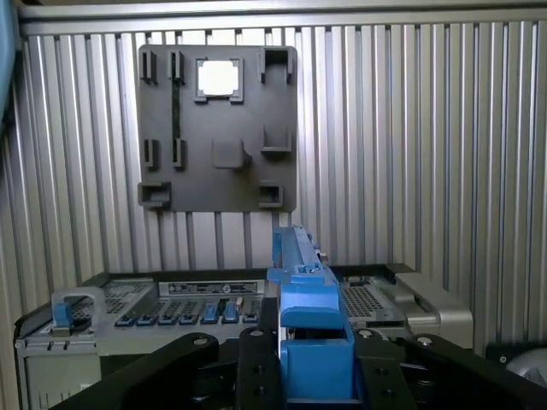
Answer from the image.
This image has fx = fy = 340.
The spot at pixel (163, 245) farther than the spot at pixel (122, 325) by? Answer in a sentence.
Depth-wise, the spot at pixel (163, 245) exceeds the spot at pixel (122, 325) by 14.4 cm.
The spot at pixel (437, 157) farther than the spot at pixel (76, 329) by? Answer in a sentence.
Depth-wise, the spot at pixel (437, 157) exceeds the spot at pixel (76, 329) by 15.8 cm.
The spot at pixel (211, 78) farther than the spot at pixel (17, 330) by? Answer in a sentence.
Depth-wise, the spot at pixel (211, 78) exceeds the spot at pixel (17, 330) by 14.0 cm.
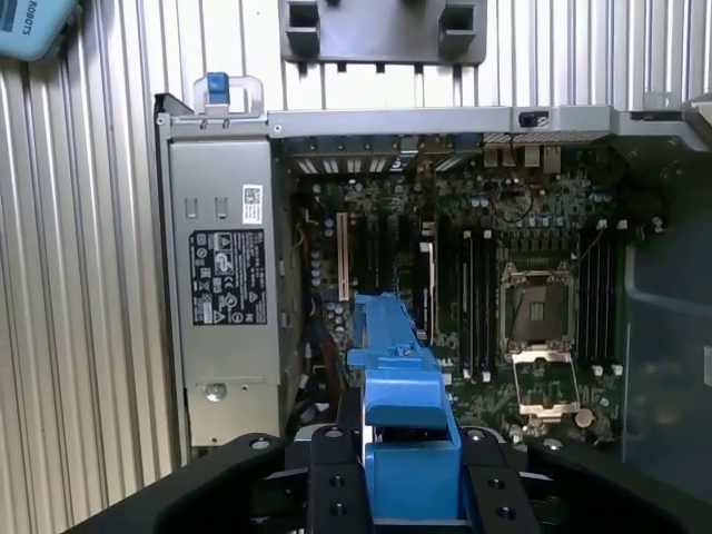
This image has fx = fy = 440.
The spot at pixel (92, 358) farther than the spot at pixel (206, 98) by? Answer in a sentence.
Depth-wise, the spot at pixel (92, 358) exceeds the spot at pixel (206, 98) by 17.6 cm.
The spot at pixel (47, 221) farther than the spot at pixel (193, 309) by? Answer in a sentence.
Depth-wise, the spot at pixel (47, 221) exceeds the spot at pixel (193, 309) by 16.6 cm.
